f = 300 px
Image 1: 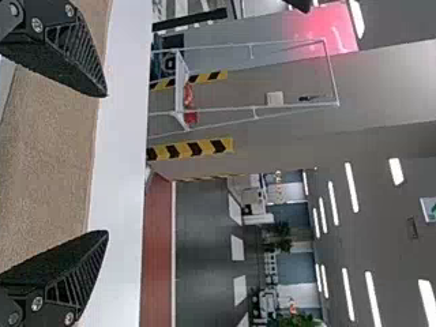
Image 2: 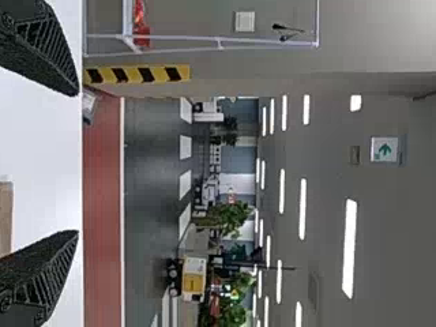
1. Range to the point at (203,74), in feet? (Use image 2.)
7 ft
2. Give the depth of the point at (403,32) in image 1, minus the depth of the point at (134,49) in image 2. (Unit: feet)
5 ft
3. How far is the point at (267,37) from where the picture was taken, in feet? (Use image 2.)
6 ft
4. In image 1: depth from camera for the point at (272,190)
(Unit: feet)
42 ft
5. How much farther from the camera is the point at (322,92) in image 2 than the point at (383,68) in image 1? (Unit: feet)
1 ft
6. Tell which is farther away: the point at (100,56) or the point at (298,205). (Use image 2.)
The point at (298,205)
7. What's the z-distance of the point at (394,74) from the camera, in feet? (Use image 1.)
7 ft
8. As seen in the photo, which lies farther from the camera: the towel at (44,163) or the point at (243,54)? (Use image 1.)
The point at (243,54)
